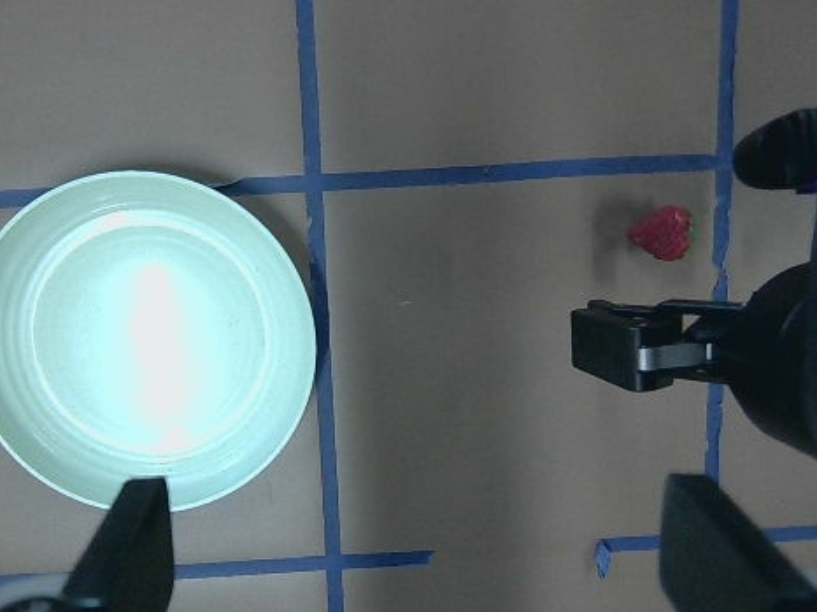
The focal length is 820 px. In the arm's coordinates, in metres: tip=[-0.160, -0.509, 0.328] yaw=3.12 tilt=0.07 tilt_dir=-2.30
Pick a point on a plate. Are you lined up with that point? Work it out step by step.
Plate: pixel (141, 328)
Where the gripper would land: (364, 280)
Gap right in the image ≈ -0.130 m
Gap up in the image ≈ -0.026 m
Image right, in the arm's axes = (cos(yaw), sin(yaw)) = (cos(3.12), sin(3.12)) = (-1.000, 0.022)
Image up, in the arm's axes = (-sin(yaw), cos(yaw)) = (-0.022, -1.000)
Move = gap right · image right + gap up · image up = -0.130 · (-1.000, 0.022) + (-0.026) · (-0.022, -1.000) = (0.131, 0.023) m
Target = tip + move = (-0.160, -0.509) + (0.131, 0.023) = (-0.029, -0.486) m
Length of the move = √(0.131² + 0.023²) = 0.133 m
Lined up (within 0.02 m)? 0.133 ≥ 0.02, so no
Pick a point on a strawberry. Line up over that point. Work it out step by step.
Strawberry: pixel (663, 232)
Where the gripper would land: (364, 280)
Gap right in the image ≈ 0.164 m
Gap up in the image ≈ 0.028 m
Image right, in the arm's axes = (cos(yaw), sin(yaw)) = (cos(3.12), sin(3.12)) = (-1.000, 0.022)
Image up, in the arm's axes = (-sin(yaw), cos(yaw)) = (-0.022, -1.000)
Move = gap right · image right + gap up · image up = 0.164 · (-1.000, 0.022) + 0.028 · (-0.022, -1.000) = (-0.165, -0.024) m
Target = tip + move = (-0.160, -0.509) + (-0.165, -0.024) = (-0.325, -0.533) m
Length of the move = √((-0.165)² + (-0.024)²) = 0.167 m
Already lined up (within 0.02 m)? 0.167 ≥ 0.02, so no
